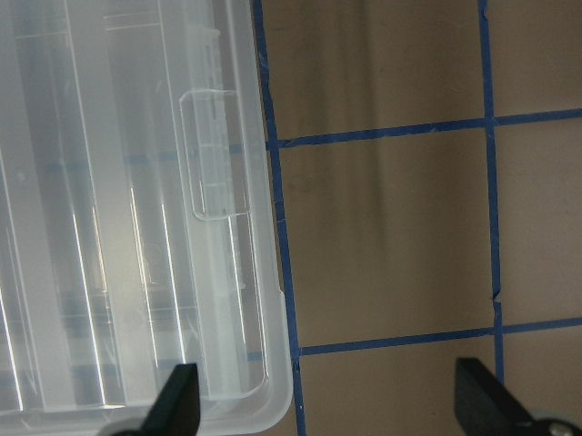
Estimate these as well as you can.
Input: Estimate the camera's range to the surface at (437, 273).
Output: 48.1cm.
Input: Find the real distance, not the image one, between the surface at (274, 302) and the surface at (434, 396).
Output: 31.1cm.
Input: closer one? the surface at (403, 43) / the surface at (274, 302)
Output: The surface at (274, 302).
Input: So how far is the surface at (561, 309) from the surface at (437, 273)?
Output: 15.3cm.
